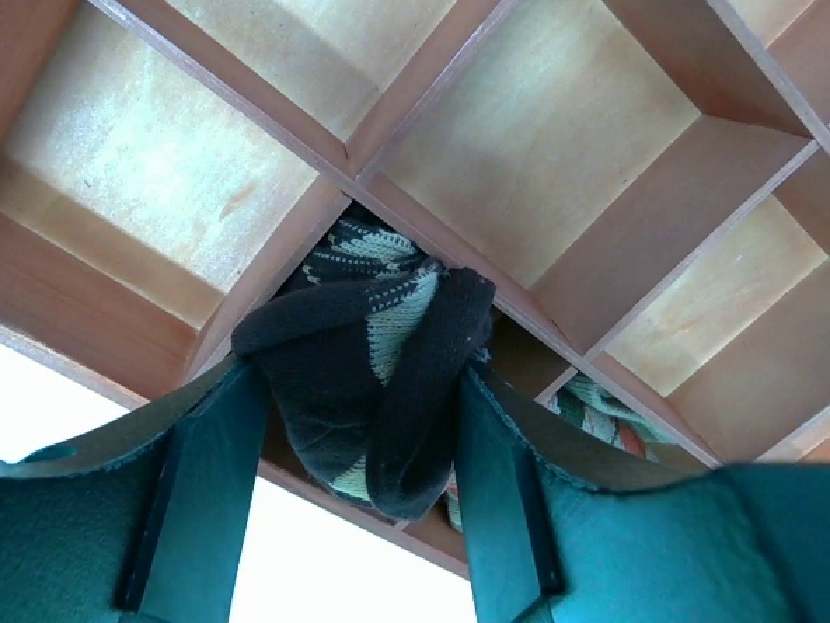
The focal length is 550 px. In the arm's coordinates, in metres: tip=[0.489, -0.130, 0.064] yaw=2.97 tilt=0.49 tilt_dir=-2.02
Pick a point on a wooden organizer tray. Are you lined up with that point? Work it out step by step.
Wooden organizer tray: at (592, 125)
Going straight down, the gripper lands at: (357, 355)
Offset right in the image: about 0.081 m
Offset up in the image: about 0.054 m
Image right, in the arm's axes = (cos(yaw), sin(yaw)) = (cos(2.97), sin(2.97)) = (-0.985, 0.171)
Image up, in the arm's axes = (-sin(yaw), cos(yaw)) = (-0.171, -0.985)
Move = offset right * image right + offset up * image up = 0.081 * (-0.985, 0.171) + 0.054 * (-0.171, -0.985) = (-0.089, -0.039) m
Target = tip + move = (0.489, -0.130) + (-0.089, -0.039) = (0.400, -0.169) m
Length of the move = sqrt((-0.089)^2 + (-0.039)^2) = 0.097 m
Lined up (within 0.02 m)? 0.097 >= 0.02, so no
